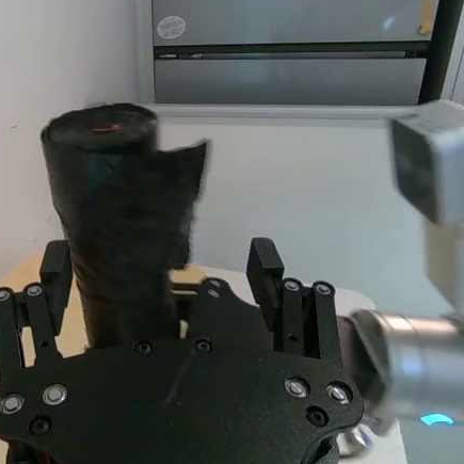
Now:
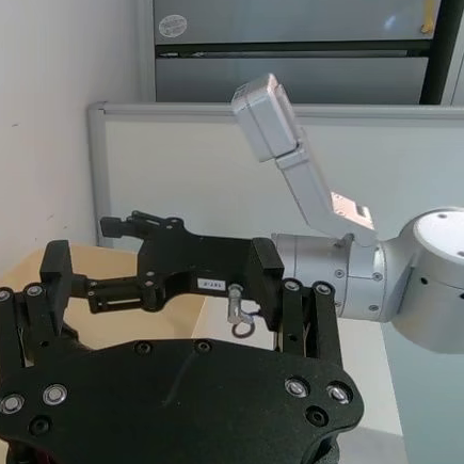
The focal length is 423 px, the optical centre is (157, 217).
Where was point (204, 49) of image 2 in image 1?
[202, 50]
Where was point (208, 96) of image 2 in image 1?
[207, 97]
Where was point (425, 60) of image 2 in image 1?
[423, 61]
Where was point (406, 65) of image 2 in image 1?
[405, 66]
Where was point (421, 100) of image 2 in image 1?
[420, 100]
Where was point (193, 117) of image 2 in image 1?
[192, 119]
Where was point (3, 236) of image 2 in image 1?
[2, 238]
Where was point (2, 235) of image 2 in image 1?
[1, 237]
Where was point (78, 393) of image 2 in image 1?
on the gripper
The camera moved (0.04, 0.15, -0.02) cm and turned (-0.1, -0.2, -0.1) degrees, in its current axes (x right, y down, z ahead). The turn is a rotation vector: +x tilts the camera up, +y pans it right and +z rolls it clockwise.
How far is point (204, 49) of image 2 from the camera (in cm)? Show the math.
Match in image 1: (202, 50)
Lens distortion: small
Without the rotation = (202, 50) rotated by (0.1, 0.2, 0.1) degrees = (204, 49)
Disparity in x = 204 - 204 = 0 px, too small to triangulate
Estimated depth: about 102.0 cm
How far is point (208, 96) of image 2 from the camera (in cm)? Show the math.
Match in image 1: (207, 97)
Lens distortion: small
Without the rotation = (207, 97) rotated by (0.1, 0.2, 0.1) degrees = (209, 96)
Disparity in x = 209 - 208 = 1 px, too small to triangulate
Estimated depth: about 106.1 cm
